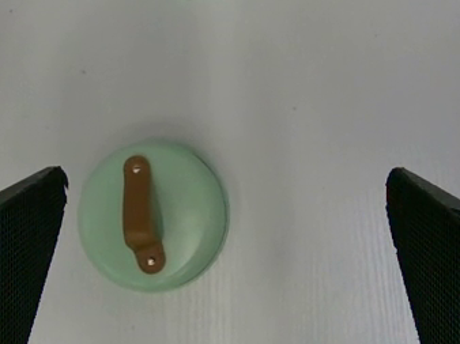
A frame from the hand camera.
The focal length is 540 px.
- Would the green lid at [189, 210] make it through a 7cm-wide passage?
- No
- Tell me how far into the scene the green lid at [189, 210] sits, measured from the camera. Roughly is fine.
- 37cm, roughly.
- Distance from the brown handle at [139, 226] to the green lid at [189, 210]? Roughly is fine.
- Approximately 4cm.
